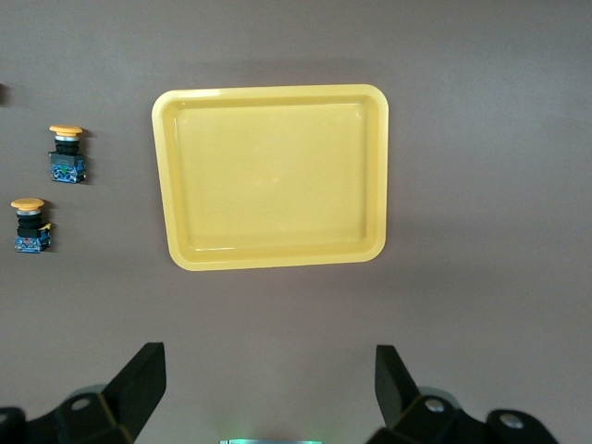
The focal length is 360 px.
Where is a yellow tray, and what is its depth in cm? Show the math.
Location: (166, 175)
Opposite edges: (160, 181), (387, 173)
Span in pixels = √((387 - 160)² + (181 - 173)²) = 227 px
True span ≈ 33.2 cm
Distance from the camera = focal length × true span / span in pixels = 360 × 33.2 / 227 = 52.7 cm
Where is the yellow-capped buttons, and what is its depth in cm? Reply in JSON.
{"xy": [30, 225], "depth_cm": 52.2}
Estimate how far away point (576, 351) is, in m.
0.660
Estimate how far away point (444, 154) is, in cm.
55.7
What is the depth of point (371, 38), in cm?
51.0
